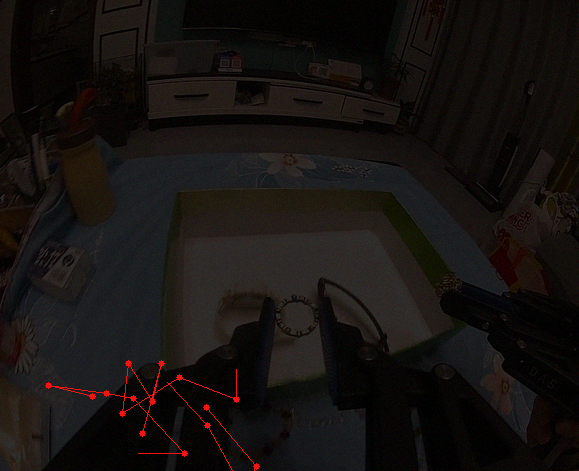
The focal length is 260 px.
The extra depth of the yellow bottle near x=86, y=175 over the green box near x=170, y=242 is 4.2 centimeters.
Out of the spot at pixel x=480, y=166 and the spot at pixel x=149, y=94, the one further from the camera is the spot at pixel x=480, y=166.
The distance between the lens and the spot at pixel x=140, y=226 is 30.5 centimeters.
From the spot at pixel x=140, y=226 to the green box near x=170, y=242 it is 13.8 centimeters.
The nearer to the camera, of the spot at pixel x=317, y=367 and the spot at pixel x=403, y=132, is the spot at pixel x=317, y=367.
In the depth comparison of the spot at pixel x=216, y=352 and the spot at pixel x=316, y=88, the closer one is the spot at pixel x=216, y=352.
